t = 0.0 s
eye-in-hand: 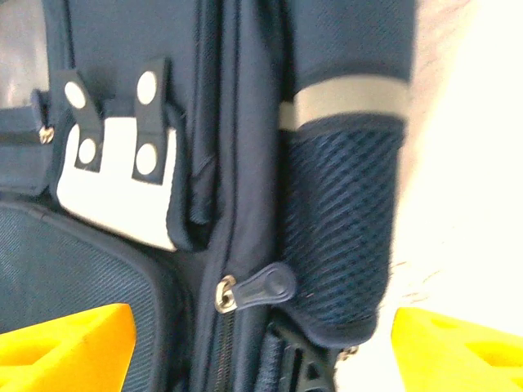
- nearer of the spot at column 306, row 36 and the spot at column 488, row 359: spot at column 488, row 359
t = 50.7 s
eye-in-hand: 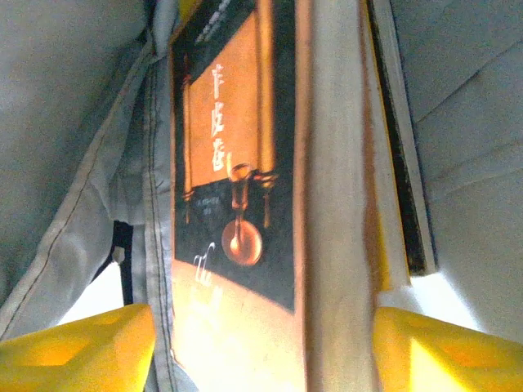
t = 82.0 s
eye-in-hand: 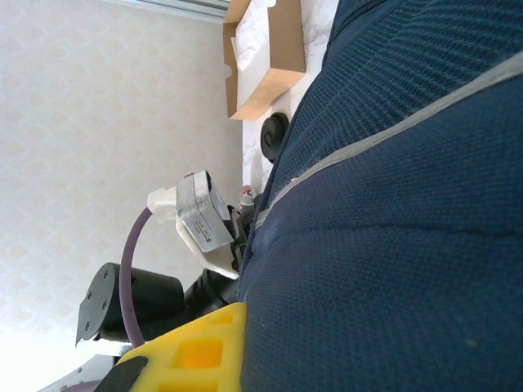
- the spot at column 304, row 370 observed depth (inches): 2.3
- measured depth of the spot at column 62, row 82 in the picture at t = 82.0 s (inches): 25.6
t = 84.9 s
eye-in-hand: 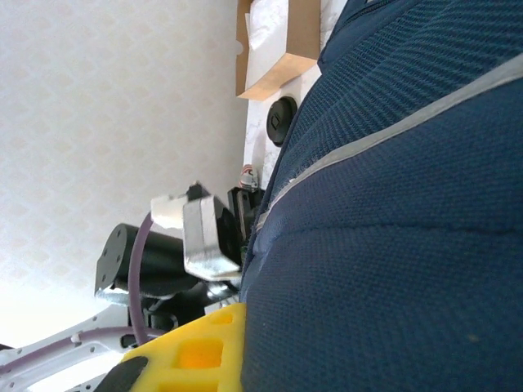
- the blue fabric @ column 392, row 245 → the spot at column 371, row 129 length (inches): 1.4
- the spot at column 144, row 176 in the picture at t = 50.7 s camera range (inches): 10.9
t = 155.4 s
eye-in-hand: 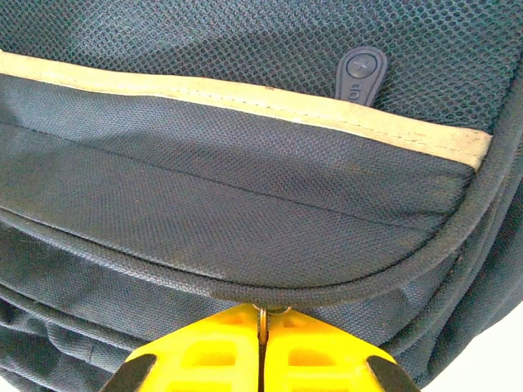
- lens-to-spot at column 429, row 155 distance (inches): 3.4
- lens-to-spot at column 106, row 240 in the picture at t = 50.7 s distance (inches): 9.7
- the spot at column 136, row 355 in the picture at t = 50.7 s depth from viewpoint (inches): 3.3
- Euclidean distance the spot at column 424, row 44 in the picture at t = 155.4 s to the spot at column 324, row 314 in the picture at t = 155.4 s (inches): 3.3
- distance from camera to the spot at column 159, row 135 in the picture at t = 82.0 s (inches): 28.8
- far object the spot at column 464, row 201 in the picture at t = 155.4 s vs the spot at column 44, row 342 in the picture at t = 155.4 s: spot at column 44, row 342 in the picture at t = 155.4 s
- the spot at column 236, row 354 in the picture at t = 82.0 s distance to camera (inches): 2.6
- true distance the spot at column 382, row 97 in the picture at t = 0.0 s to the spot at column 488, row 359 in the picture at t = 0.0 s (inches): 2.7
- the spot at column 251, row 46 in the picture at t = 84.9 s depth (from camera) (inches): 25.3
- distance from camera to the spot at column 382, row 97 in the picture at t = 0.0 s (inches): 3.6
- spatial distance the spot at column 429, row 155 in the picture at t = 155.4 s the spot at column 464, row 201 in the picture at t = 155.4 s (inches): 0.6
